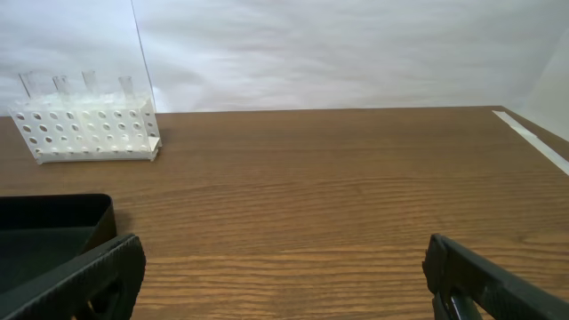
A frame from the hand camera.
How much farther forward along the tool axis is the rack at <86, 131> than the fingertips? 0.290 metres
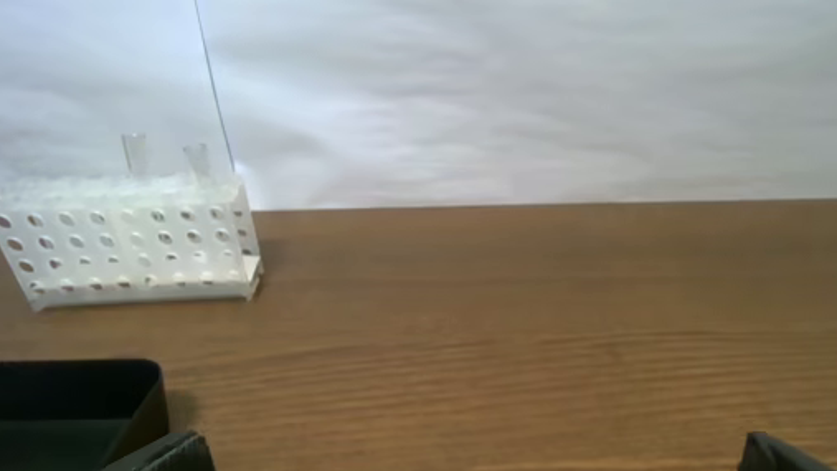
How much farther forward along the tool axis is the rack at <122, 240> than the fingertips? 0.293 metres
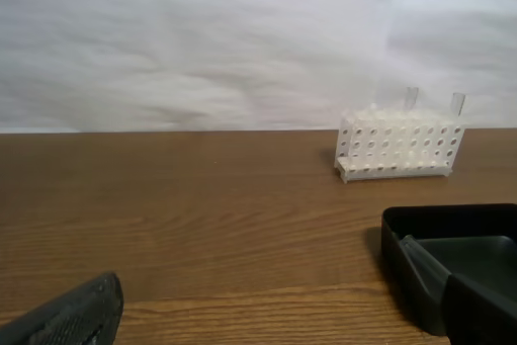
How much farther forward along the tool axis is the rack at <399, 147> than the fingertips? 0.380 metres
